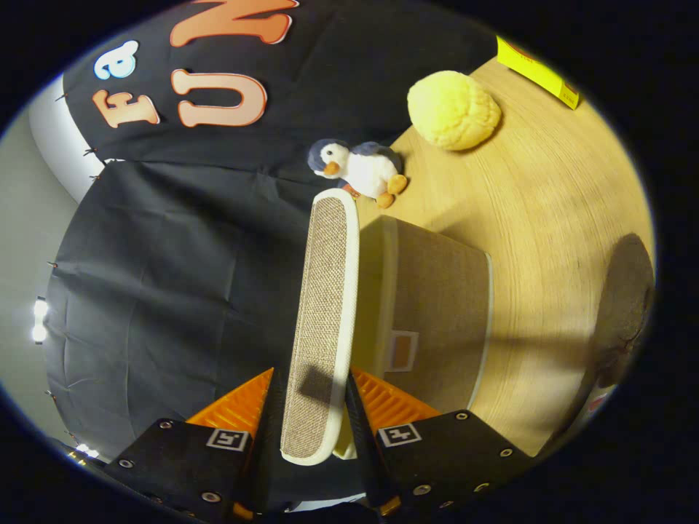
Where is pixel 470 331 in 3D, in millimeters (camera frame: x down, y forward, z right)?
(84, 231, 136)

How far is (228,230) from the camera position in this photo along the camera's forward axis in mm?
871

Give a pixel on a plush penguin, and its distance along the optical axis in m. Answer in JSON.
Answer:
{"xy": [362, 168], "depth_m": 0.474}

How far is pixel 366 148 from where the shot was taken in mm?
440

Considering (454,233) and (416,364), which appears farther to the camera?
(454,233)

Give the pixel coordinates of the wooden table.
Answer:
(536, 240)

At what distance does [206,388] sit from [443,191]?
986 mm

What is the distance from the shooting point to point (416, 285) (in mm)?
205

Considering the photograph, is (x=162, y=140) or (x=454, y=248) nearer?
(x=454, y=248)

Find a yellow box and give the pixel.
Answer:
(537, 72)

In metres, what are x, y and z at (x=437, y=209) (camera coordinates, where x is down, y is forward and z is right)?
(-0.107, 0.402, 0.161)

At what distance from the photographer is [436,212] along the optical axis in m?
0.404

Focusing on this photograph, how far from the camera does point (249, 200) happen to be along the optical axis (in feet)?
2.994

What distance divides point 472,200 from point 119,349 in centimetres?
119.0

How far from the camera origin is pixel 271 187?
926 mm

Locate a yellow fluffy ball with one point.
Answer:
(453, 108)

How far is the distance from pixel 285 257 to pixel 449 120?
2.680 ft

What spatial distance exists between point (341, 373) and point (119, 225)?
1.170 metres

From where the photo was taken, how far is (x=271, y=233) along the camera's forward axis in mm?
948

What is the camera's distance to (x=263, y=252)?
0.906 meters

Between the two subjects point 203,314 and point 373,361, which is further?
point 203,314
